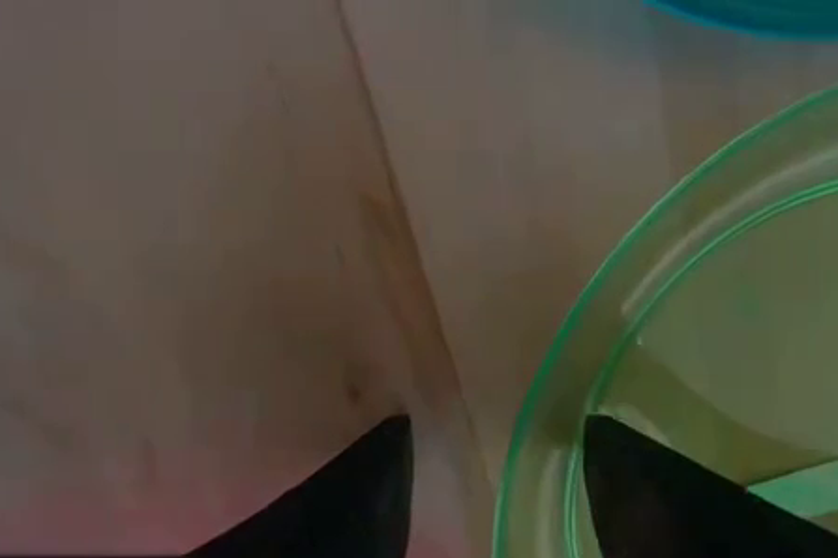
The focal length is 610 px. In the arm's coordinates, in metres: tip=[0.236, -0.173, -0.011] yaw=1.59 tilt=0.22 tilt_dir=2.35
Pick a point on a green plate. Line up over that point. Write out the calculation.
Green plate: pixel (786, 375)
Spot straight below the gripper: (506, 445)
Offset right in the picture ~ 0.057 m
Offset up in the picture ~ 0.010 m
Picture right, in the arm's axes = (cos(yaw), sin(yaw)) = (cos(1.59), sin(1.59)) = (-0.019, 1.000)
Picture up, in the arm's axes = (-sin(yaw), cos(yaw)) = (-1.000, -0.019)
Move = offset right * picture right + offset up * picture up = 0.057 * (-0.019, 1.000) + 0.010 * (-1.000, -0.019) = (-0.011, 0.057) m
Target = tip + move = (0.236, -0.173) + (-0.011, 0.057) = (0.225, -0.116) m
Length of the move = sqrt((-0.011)**2 + 0.057**2) = 0.058 m
Lined up before moving (within 0.02 m)? 0.058 >= 0.02, so no
